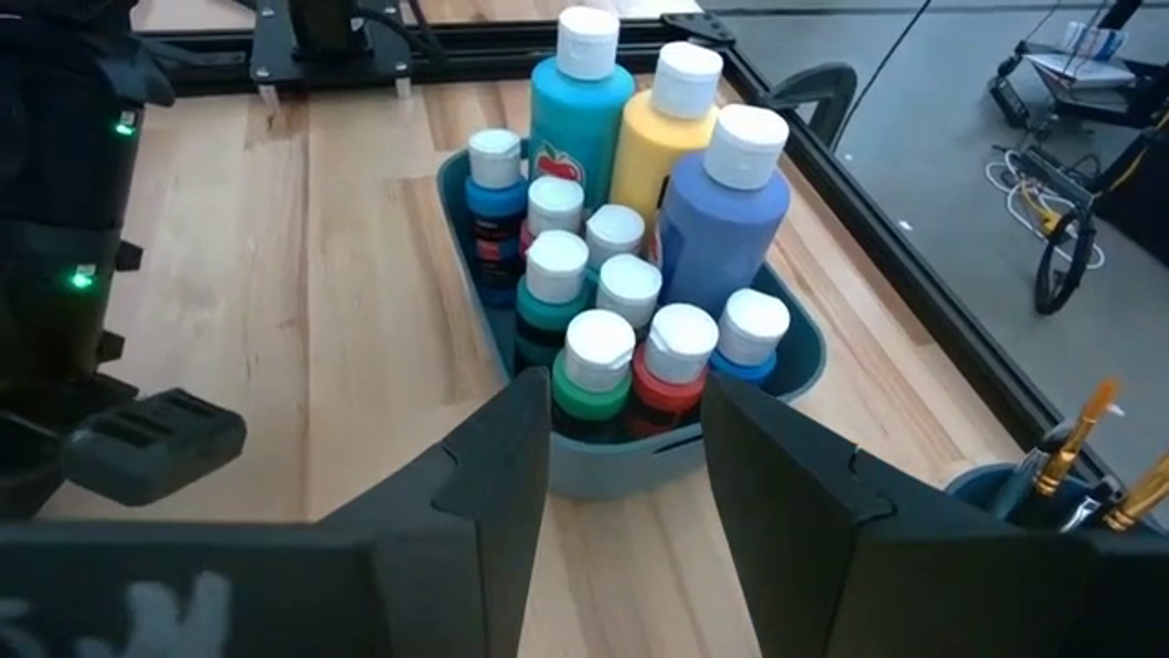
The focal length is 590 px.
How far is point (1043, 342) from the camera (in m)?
1.588
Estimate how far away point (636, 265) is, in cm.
25.7
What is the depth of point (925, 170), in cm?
207.4
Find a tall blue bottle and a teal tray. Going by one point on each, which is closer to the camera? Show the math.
Tall blue bottle: at (581, 88), depth ~ 27.2 cm
Teal tray: at (607, 466), depth ~ 24.3 cm
Compare the depths: 24.3 < 27.2
Answer: teal tray
